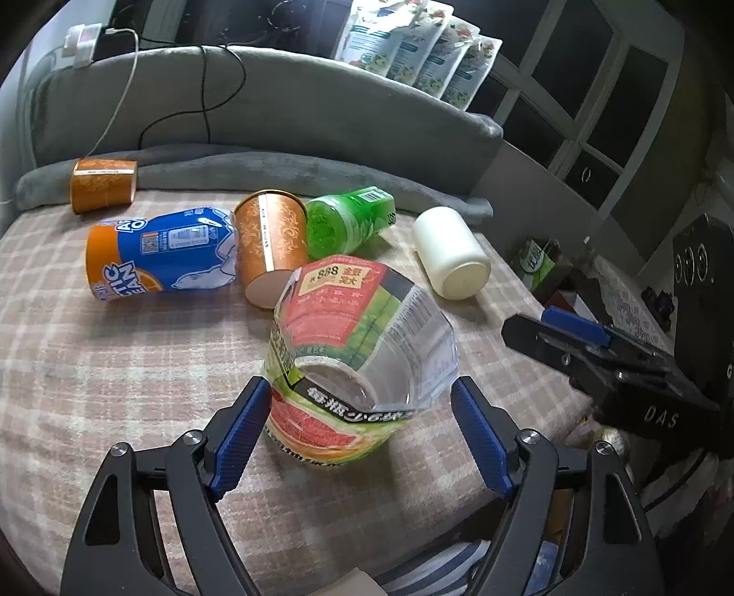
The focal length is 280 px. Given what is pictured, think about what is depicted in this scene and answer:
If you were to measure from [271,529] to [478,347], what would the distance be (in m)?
0.243

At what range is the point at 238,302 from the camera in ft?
0.705

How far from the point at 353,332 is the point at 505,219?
0.636m

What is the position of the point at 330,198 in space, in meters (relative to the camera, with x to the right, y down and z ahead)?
(-0.029, -0.099, 0.249)

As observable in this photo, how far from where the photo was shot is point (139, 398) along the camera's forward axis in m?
0.132

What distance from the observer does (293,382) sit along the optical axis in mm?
92

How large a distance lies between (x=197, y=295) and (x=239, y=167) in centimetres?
19.6

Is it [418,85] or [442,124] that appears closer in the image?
[442,124]

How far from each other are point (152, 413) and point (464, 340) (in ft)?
0.894

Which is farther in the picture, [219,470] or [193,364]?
[193,364]

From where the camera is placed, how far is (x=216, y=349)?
18.0 centimetres

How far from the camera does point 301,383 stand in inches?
3.52

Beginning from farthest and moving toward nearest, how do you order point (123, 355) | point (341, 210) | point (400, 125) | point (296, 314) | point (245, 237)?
point (400, 125), point (341, 210), point (245, 237), point (123, 355), point (296, 314)

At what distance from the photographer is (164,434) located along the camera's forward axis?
0.125 m

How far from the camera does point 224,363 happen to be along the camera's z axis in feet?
0.574

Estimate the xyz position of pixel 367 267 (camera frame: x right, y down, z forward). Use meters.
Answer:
(0.003, -0.017, 0.126)

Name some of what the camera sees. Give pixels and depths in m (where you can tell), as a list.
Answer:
- green cup [348,220]: 0.245 m
- checked blanket [114,375]
- white cup [452,252]: 0.271 m
- orange paper cup [271,247]: 0.191 m

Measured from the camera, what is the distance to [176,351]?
0.165 metres
